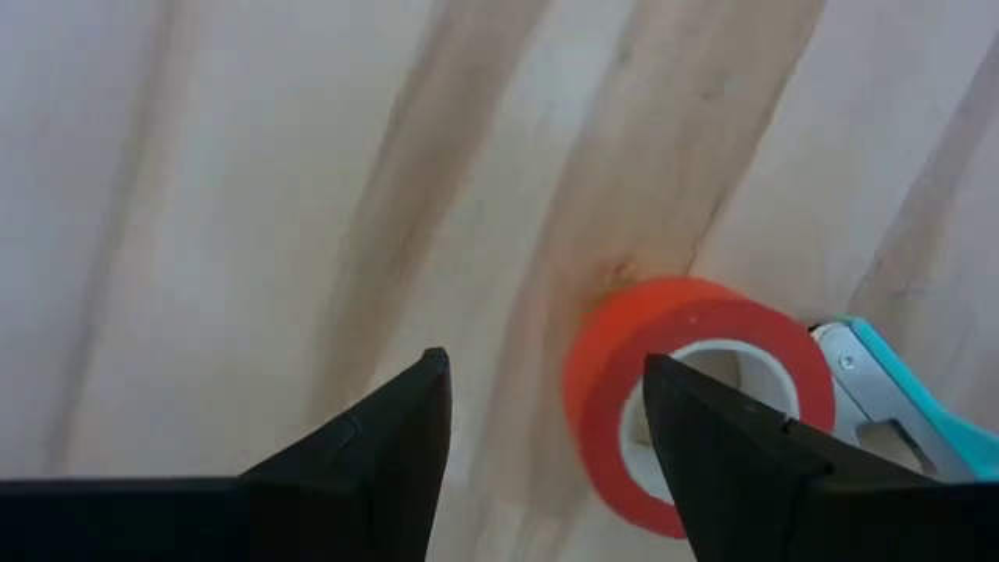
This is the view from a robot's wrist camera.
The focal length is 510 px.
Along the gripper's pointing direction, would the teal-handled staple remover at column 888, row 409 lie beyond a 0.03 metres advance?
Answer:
no
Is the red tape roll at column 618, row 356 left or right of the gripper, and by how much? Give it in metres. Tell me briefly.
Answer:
It comes to 0.016 metres to the right.
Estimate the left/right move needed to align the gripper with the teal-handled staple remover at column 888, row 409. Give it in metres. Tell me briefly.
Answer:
Roughly 0.090 metres to the right for the teal-handled staple remover at column 888, row 409.
